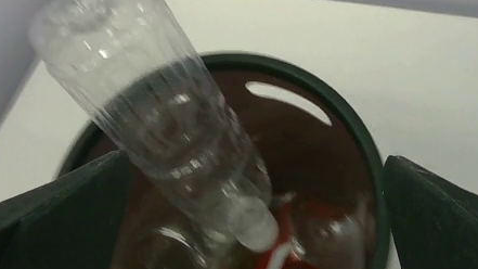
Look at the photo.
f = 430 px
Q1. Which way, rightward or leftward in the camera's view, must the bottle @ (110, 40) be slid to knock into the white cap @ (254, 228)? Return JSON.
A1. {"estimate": "rightward"}

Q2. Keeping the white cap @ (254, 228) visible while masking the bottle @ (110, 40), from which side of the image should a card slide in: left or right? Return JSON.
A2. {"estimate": "left"}

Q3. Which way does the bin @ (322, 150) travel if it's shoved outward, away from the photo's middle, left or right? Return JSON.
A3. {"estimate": "right"}

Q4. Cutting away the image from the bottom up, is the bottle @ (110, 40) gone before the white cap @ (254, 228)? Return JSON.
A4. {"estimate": "no"}

